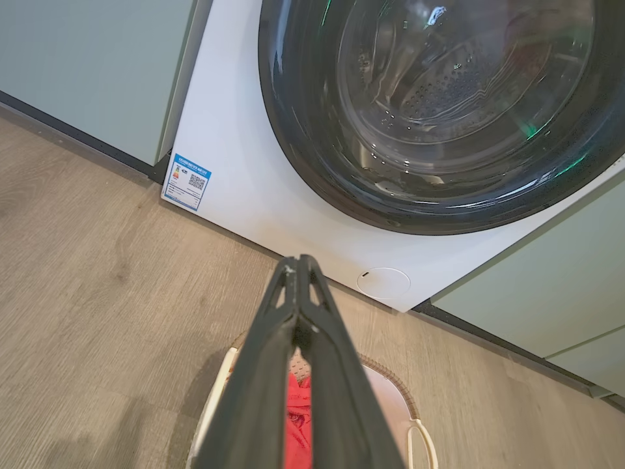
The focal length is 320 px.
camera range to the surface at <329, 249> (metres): 0.65
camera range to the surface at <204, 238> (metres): 0.64
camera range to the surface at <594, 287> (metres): 0.66
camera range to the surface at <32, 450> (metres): 0.35
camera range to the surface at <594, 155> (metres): 0.41
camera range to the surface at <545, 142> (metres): 0.43
